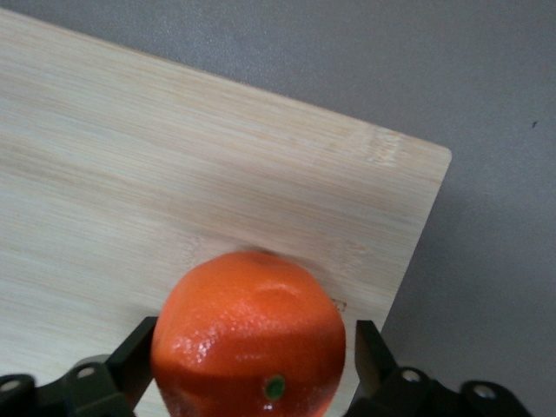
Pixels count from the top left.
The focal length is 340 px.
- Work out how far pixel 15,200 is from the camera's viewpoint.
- About 0.160 m
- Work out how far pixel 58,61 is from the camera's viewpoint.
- About 0.145 m
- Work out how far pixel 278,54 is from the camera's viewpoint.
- About 0.155 m
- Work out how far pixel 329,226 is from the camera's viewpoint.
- About 0.160 m
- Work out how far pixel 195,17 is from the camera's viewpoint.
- About 0.152 m
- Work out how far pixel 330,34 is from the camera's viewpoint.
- About 0.153 m
